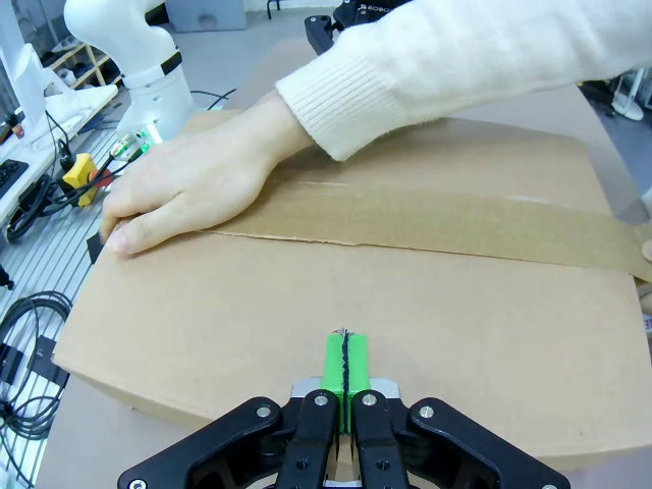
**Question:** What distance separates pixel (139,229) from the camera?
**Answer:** 7.9 in

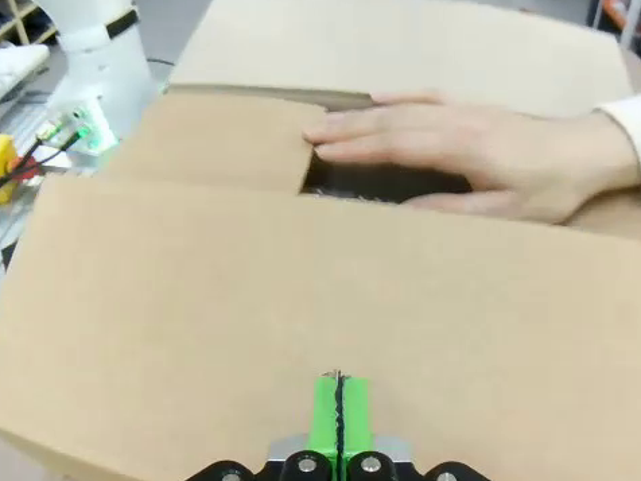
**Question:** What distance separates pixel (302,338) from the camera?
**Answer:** 6.6 in

